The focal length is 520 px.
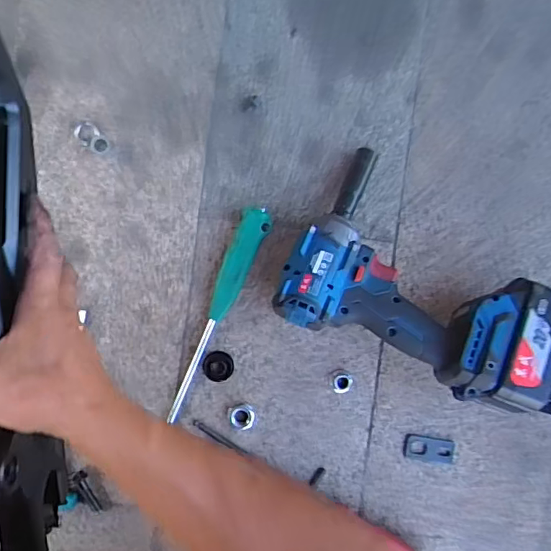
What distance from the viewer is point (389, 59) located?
0.544 meters

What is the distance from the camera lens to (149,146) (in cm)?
52.7

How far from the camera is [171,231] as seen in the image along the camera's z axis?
524 millimetres

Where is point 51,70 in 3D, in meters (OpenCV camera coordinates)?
(-0.221, -0.201, 0.524)

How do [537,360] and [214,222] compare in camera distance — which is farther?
[214,222]

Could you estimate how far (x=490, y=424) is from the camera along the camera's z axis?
550mm

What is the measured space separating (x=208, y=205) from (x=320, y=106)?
0.492 ft

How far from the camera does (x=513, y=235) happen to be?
55.2 cm

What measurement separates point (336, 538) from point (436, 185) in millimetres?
379

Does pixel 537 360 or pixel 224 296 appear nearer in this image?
pixel 537 360

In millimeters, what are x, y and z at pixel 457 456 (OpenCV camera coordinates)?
(193, 192, 548)

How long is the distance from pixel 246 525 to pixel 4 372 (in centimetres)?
16.1

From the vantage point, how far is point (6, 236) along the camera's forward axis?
0.326 m

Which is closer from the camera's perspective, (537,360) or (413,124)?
(537,360)

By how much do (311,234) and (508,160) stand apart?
0.760 feet

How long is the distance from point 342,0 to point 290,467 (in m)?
0.476

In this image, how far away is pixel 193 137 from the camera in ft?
1.730

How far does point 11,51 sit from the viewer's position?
1.695 feet

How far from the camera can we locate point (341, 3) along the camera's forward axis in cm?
54.2

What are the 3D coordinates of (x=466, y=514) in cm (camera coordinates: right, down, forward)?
(20.3, 25.5, 55.0)

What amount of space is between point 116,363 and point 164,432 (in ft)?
0.764
